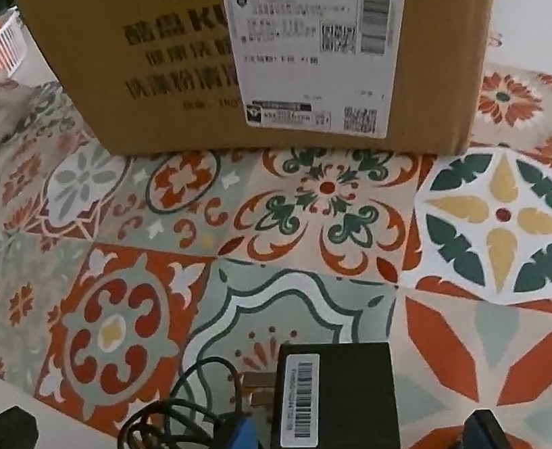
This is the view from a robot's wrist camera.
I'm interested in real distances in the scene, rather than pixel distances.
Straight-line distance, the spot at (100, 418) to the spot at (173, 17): 193 millimeters.
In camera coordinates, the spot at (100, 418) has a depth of 181 millimeters.
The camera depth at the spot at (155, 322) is 202 millimeters.
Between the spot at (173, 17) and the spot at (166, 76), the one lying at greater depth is the spot at (166, 76).
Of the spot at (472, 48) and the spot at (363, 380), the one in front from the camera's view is the spot at (363, 380).
